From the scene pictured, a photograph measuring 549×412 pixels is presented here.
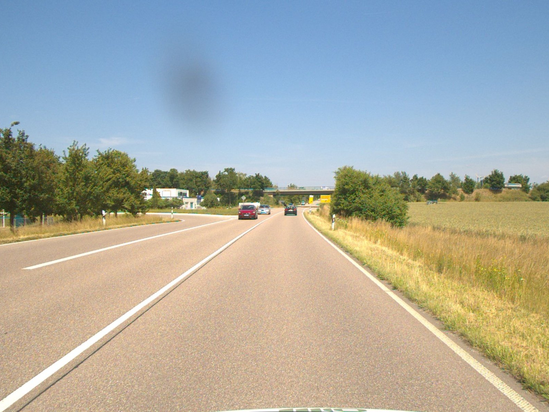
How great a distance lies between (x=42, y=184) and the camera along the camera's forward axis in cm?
3227

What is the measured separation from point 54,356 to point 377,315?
4177mm

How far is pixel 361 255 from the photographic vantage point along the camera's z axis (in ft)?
51.5

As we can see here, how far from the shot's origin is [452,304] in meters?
7.92

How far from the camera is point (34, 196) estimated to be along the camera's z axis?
3219 cm

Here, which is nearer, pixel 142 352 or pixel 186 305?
pixel 142 352

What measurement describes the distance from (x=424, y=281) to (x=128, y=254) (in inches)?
372

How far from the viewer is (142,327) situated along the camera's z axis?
22.9 feet

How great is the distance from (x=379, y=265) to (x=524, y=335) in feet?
22.0

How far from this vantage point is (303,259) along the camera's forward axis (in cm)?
1541

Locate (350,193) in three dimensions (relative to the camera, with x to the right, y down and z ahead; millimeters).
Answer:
(7516, -1182, 54229)

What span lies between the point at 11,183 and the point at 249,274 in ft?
78.5

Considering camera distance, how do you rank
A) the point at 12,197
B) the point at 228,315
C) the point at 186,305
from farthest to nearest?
the point at 12,197, the point at 186,305, the point at 228,315

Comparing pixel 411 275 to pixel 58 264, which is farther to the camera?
pixel 58 264

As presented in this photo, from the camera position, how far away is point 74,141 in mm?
42237

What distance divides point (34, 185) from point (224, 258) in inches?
784

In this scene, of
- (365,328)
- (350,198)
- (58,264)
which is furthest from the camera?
(350,198)

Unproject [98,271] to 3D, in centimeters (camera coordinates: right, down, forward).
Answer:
(-388, 139, 1240)

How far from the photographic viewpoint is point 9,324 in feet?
23.0

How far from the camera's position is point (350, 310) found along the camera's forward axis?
315 inches

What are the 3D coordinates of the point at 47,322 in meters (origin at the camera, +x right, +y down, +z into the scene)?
(-2.89, 1.41, 7.15)

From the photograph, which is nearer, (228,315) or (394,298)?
(228,315)

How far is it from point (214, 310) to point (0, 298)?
3.61 meters
